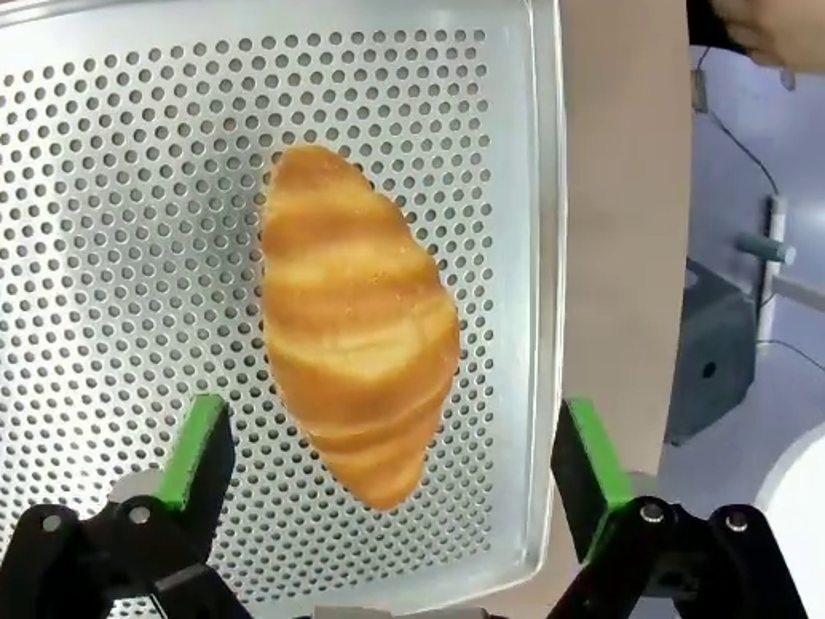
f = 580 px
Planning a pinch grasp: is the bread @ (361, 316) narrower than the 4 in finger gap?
Yes
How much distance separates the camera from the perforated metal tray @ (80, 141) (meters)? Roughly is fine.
0.18
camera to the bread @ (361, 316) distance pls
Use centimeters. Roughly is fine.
18
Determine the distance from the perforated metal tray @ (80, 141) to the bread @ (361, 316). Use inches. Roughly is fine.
5
